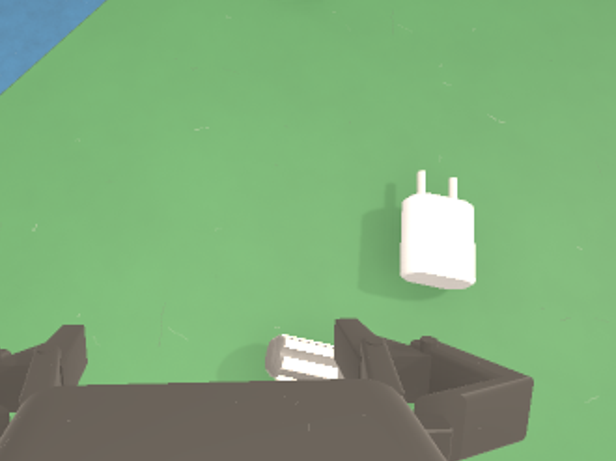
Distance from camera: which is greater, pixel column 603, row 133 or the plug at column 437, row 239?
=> pixel column 603, row 133
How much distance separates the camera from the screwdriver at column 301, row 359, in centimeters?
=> 24 centimeters
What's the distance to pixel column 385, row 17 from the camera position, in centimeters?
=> 36 centimeters
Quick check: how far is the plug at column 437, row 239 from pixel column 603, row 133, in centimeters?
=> 17 centimeters
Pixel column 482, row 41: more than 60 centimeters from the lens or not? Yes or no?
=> no
